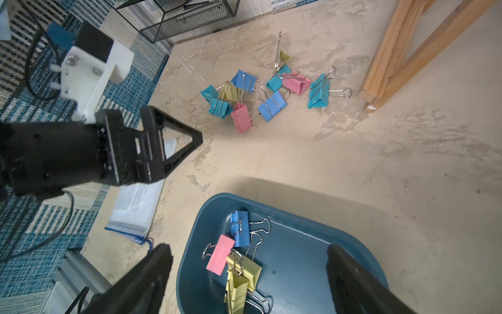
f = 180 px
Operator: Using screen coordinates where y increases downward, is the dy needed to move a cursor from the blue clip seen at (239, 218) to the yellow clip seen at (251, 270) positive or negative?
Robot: positive
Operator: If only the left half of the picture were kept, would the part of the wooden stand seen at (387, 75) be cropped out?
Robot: yes
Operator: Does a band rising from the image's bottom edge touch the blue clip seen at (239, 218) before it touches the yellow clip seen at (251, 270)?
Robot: no
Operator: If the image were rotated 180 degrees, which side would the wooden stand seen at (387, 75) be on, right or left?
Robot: left
